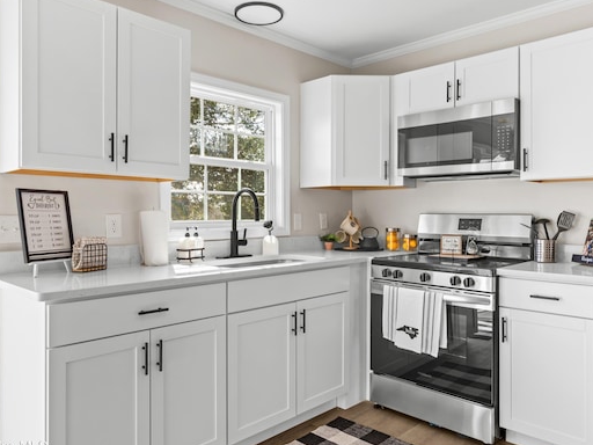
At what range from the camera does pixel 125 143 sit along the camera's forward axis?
2.29 meters

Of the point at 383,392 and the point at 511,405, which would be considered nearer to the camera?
the point at 511,405

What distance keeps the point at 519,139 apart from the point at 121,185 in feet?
7.53

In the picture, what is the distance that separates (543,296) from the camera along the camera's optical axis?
2360 millimetres

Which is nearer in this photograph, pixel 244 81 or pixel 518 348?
pixel 518 348

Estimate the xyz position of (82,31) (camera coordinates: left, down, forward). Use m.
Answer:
(0.95, -0.85, 2.16)

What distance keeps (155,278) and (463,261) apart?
178 cm

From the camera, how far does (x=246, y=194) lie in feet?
11.1

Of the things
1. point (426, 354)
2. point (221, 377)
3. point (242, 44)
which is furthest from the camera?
point (242, 44)

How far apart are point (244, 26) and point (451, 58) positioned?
4.83 ft

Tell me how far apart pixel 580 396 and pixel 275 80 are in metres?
2.67

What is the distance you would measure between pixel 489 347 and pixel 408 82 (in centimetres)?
183

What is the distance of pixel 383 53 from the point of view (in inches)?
148

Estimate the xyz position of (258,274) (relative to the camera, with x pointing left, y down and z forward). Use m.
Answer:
(0.19, 0.26, 2.41)

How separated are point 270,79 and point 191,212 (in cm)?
112

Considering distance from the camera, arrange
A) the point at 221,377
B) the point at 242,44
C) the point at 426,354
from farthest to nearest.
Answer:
1. the point at 242,44
2. the point at 426,354
3. the point at 221,377

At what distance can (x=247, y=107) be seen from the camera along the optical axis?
3.34 m

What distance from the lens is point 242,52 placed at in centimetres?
322

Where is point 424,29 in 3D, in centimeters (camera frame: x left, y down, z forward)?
(-89, -135, 330)

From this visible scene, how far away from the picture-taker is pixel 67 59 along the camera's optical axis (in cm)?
211

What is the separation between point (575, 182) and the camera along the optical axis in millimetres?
2805

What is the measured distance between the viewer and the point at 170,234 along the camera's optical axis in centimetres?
286

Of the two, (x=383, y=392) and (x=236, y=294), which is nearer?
(x=236, y=294)
